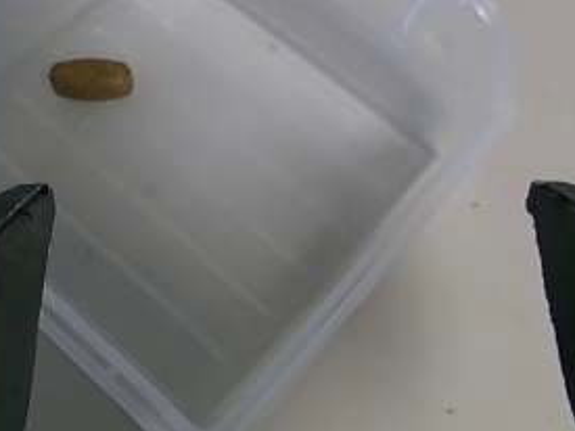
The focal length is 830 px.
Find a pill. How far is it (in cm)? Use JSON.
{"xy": [90, 78], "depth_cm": 19.7}
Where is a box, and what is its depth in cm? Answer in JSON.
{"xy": [408, 30], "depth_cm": 20.4}
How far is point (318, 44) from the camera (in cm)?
20.7
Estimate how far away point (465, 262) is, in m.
0.184
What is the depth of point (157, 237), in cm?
18.5
